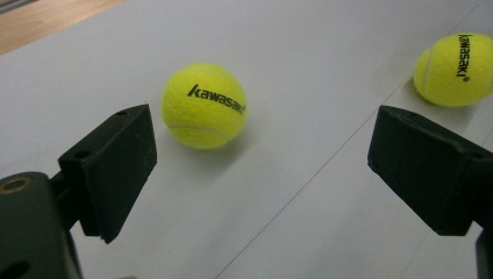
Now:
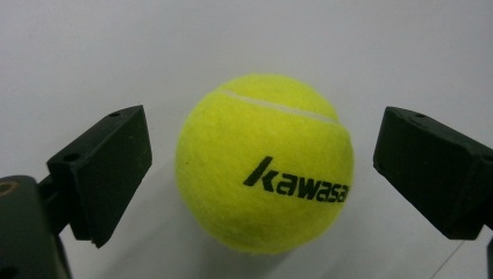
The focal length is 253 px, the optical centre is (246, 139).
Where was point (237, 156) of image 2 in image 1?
[184, 85]
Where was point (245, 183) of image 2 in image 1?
[188, 95]
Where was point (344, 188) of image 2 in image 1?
[235, 103]
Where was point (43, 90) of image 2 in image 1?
[88, 92]
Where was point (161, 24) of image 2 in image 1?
[154, 57]
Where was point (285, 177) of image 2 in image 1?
[204, 91]
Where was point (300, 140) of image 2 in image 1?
[210, 78]
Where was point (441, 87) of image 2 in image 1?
[317, 80]
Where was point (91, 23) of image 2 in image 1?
[114, 59]
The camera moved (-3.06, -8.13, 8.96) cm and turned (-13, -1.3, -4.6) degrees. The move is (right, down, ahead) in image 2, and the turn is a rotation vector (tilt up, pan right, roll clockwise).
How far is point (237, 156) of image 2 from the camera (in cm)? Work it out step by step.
Same point in image 1: (184, 85)
Lens distortion: small
Corrected for the turn = (184, 85) rotated by (13, 1.3, 4.6) degrees = (193, 16)
Parallax in y = 16 − 156 = -140 px
Pixels from centre = 16 − 139 = -123 px
Depth = (focal length × move down − pixels from centre × move ahead) / parallax = (253 × (-8.13) − (-123) × 8.96) / (-140) = (-2056.89 − (-1102.08)) / (-140) = -954.81 / (-140) = 6.8 cm
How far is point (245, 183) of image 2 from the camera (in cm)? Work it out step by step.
Same point in image 1: (188, 95)
Lens distortion: small
Corrected for the turn = (188, 95) rotated by (13, 1.3, 4.6) degrees = (196, 28)
Parallax in y = 28 − 183 = -155 px
Pixels from centre = 28 − 139 = -111 px
Depth = (focal length × move down − pixels from centre × move ahead) / parallax = (253 × (-8.13) − (-111) × 8.96) / (-155) = (-2056.89 − (-994.56)) / (-155) = -1062.33 / (-155) = 6.9 cm
